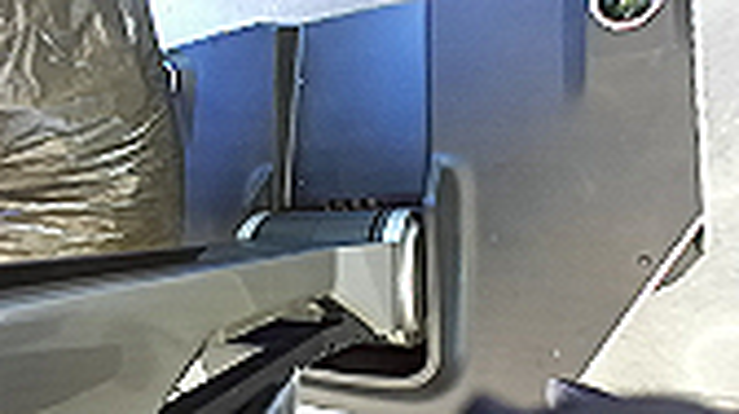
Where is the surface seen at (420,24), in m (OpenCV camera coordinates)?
(0.059, -0.209, 0.454)

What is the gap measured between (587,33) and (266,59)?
0.35m

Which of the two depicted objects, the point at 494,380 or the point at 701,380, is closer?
the point at 494,380

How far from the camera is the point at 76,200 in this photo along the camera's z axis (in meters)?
0.24

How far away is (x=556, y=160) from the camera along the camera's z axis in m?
0.36

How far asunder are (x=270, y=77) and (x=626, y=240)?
418mm

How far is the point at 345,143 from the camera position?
47.9 cm

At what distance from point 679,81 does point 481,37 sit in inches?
6.77

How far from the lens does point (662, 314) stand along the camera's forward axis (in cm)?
58.6

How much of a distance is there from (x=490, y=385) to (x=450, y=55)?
1.058 feet

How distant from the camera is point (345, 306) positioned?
291 millimetres

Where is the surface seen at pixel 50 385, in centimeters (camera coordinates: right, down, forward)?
(-10.1, 5.7, 12.6)

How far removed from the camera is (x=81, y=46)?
0.23m

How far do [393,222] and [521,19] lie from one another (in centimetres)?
23.3

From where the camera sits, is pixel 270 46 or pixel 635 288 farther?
pixel 270 46

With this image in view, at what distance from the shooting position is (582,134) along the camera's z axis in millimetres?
357

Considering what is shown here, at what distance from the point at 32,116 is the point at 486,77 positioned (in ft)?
1.16

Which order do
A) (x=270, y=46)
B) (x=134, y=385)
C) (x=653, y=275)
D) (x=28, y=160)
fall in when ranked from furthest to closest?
1. (x=270, y=46)
2. (x=653, y=275)
3. (x=28, y=160)
4. (x=134, y=385)

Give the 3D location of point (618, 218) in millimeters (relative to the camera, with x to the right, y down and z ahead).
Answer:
(216, 10, 344)

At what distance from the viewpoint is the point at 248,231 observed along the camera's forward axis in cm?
39.0

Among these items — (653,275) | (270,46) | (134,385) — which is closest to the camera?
(134,385)

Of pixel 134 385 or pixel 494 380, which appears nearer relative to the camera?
pixel 134 385

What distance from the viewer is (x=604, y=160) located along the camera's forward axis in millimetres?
350
